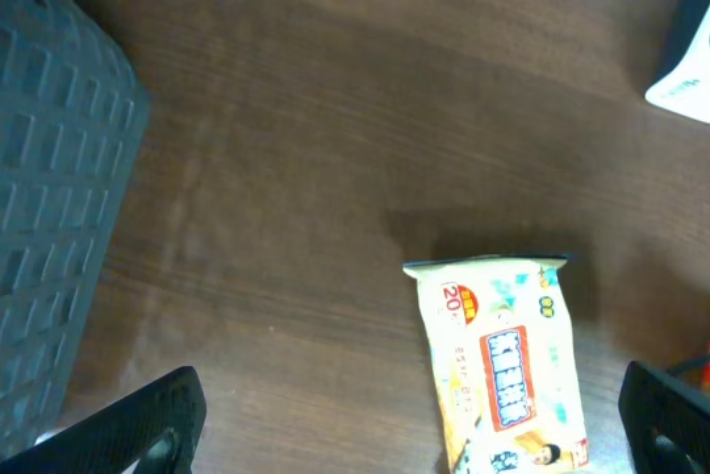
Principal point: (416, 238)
Query: If the gripper's fingertips are the origin and the axes are the camera's (x right, y down, z forward), what are the packet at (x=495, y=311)'s coordinates in inches?
Result: [2.6, 1.0, 9.7]
